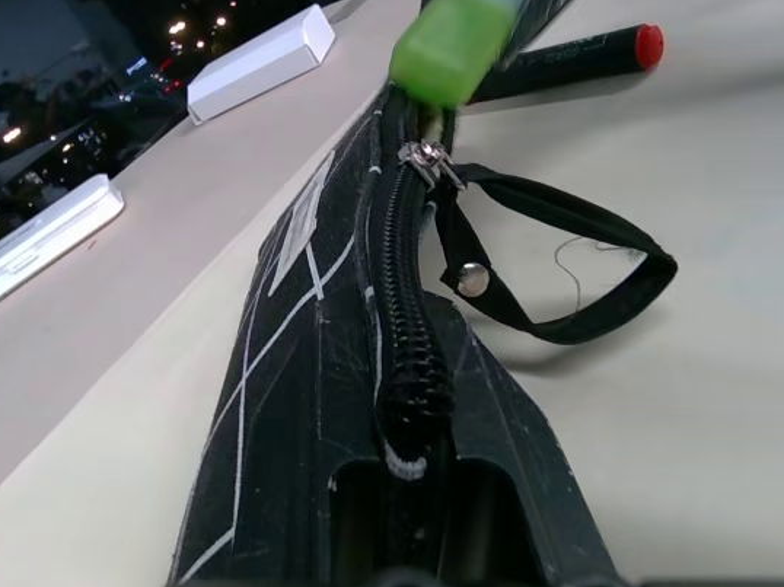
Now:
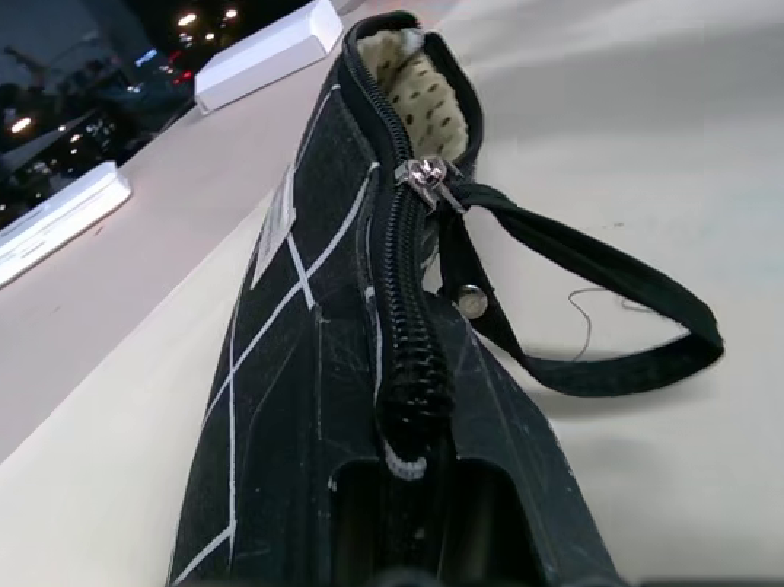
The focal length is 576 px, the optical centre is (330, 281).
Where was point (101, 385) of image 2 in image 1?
[98, 405]
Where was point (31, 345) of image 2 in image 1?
[25, 364]
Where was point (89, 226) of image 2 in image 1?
[82, 239]
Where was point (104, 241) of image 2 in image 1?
[98, 254]
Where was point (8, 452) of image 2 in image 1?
[3, 475]
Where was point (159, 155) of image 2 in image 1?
[152, 166]
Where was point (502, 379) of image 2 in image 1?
on the gripper
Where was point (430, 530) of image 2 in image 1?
on the gripper
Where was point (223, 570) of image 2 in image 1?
on the gripper
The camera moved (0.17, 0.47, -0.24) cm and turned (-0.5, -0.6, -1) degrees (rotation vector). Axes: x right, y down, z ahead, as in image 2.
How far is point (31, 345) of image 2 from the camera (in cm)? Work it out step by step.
Same point in image 1: (25, 364)
Lens distortion: small
With the camera's turn undone = (25, 364) rotated by (0.5, 0.6, 1) degrees = (32, 353)
Parallax in y = 353 - 345 = 8 px, too small to triangulate
Depth by eye ≈ 36.8 cm
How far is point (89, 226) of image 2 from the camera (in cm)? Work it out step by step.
Same point in image 1: (82, 239)
Lens distortion: small
With the camera's turn undone = (82, 239) rotated by (0.5, 0.6, 1) degrees = (90, 230)
Parallax in y = 230 - 226 = 4 px, too small to triangulate
Depth by eye ≈ 54.3 cm
